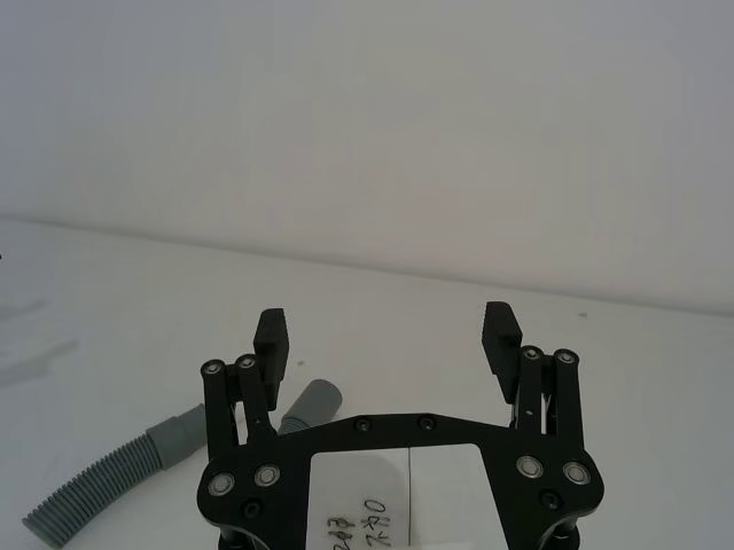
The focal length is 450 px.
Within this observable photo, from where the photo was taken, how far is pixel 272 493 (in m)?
0.103

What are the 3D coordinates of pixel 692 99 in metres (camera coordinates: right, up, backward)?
(0.258, 0.141, -0.356)

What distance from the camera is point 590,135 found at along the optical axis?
15.21 inches

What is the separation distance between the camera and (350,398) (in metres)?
0.354

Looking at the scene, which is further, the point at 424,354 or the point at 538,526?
the point at 424,354

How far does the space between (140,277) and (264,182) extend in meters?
0.159

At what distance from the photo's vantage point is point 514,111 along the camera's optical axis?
0.393 meters

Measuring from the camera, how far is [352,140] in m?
0.444

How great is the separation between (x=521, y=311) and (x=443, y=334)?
8.8 centimetres

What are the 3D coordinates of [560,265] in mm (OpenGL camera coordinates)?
(195, 10, -459)

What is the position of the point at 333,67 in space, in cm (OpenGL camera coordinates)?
(-3.3, 19.0, -40.9)

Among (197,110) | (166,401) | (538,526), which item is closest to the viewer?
(538,526)

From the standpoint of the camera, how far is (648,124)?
37.0 cm

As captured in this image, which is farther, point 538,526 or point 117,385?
point 117,385

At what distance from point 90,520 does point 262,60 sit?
0.381 meters

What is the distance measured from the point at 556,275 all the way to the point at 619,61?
20.4 centimetres

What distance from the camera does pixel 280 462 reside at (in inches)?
4.30

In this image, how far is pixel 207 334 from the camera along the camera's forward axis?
38.9 centimetres

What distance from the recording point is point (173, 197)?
0.511 m

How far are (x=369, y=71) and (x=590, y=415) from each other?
0.340 meters

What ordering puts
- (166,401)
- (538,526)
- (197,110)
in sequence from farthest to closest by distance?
1. (197,110)
2. (166,401)
3. (538,526)

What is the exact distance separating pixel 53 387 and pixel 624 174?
492 mm
